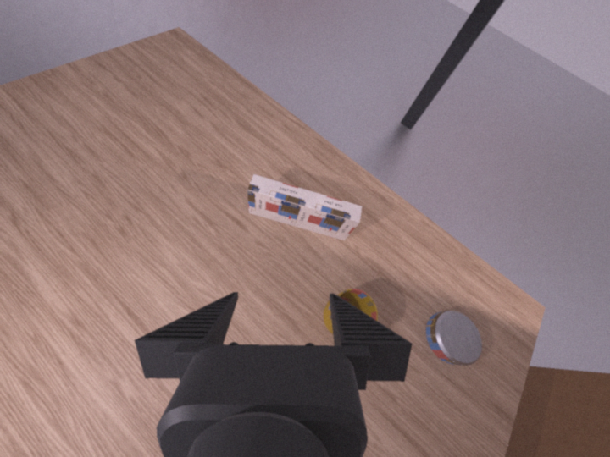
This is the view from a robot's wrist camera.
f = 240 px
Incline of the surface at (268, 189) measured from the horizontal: 0°
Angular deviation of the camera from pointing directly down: 27°
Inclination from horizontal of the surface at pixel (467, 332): 0°
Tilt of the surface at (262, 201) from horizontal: 90°
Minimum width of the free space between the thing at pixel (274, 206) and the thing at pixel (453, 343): 208 millimeters
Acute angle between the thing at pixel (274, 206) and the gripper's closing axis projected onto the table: 12°
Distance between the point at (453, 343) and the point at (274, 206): 378 millimeters
